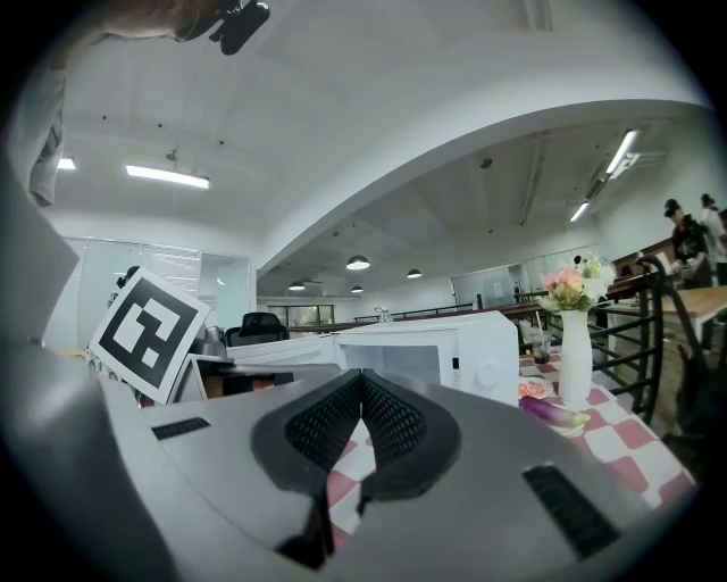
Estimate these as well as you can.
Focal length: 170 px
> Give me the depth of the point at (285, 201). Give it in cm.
Depth: 254.4 cm.
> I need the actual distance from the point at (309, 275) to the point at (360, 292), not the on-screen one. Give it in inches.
They're about 66.9 in apart.
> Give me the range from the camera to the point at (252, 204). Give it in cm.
Maybe 295.2 cm.
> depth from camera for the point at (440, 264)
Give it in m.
Estimated at 4.913 m.
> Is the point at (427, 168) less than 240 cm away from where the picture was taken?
Yes.
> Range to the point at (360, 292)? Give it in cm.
Maybe 539.9 cm.
